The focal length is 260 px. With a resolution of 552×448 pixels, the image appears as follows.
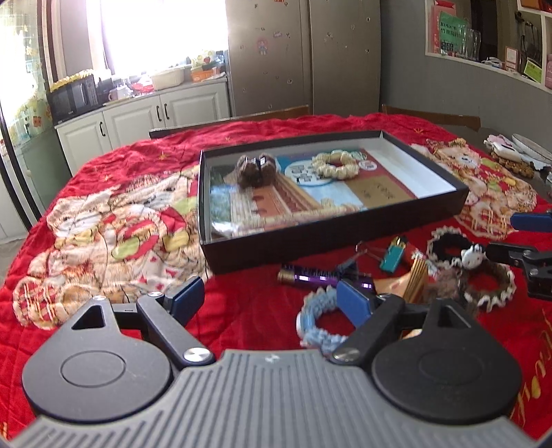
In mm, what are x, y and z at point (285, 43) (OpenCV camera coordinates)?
(64, -939, 1137)

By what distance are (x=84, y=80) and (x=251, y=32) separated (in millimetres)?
1204

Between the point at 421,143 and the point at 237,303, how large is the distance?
1.609 feet

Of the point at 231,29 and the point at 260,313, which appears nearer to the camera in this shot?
the point at 260,313

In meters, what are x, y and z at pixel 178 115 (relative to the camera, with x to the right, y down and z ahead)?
(-0.647, -0.704, 1.568)

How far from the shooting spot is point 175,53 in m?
1.643

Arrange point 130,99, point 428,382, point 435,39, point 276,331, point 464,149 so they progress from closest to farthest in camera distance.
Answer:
1. point 428,382
2. point 276,331
3. point 464,149
4. point 435,39
5. point 130,99

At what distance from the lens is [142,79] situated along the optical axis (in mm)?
1577

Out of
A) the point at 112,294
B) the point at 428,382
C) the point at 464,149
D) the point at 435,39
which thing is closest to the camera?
the point at 428,382

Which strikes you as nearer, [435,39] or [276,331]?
[276,331]

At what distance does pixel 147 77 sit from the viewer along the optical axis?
1.571m

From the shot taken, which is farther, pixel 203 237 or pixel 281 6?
pixel 281 6

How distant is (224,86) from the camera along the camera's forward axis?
1.521 m

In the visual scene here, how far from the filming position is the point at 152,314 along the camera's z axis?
82 millimetres

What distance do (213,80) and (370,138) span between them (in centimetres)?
143.0

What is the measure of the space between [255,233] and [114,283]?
0.514ft

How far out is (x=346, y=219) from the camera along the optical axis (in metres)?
0.227

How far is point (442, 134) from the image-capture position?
514mm

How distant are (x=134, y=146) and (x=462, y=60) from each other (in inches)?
53.29

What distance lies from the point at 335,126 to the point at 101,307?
56.6cm

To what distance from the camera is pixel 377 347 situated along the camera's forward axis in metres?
0.067

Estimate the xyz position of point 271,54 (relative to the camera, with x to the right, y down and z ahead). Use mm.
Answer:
(-9, -874, 1164)

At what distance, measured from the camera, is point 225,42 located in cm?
120.2
